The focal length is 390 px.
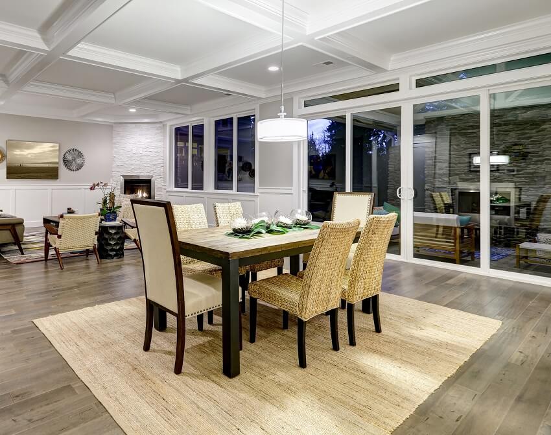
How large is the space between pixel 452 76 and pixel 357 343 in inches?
142

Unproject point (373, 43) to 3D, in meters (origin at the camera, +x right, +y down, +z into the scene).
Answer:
(1.14, -2.03, 4.56)

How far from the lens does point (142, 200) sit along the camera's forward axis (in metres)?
2.30

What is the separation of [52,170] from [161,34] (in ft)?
20.3

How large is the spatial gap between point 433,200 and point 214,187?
482 centimetres

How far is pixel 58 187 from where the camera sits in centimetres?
920

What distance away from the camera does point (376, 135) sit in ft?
18.4

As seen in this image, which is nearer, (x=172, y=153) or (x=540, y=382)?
(x=540, y=382)

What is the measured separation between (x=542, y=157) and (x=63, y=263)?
585 centimetres

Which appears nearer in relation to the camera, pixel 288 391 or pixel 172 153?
pixel 288 391

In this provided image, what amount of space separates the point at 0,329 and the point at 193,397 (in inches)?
71.6

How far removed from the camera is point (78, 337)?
276 centimetres

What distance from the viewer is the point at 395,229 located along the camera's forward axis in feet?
17.8

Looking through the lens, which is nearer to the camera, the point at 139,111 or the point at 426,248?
the point at 426,248

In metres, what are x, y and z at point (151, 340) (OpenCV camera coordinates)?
(-0.85, 0.84, 2.68)

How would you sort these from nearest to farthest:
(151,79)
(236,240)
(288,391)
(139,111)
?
(288,391) → (236,240) → (151,79) → (139,111)

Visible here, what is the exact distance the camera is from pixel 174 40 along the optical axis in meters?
4.55

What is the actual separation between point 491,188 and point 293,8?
9.66ft

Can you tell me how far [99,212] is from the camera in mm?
5320

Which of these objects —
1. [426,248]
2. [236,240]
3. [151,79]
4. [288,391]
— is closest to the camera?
[288,391]

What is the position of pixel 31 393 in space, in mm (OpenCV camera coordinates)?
(-1265, 914, 2035)

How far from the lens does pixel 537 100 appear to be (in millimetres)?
4156

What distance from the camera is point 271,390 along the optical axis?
6.83ft
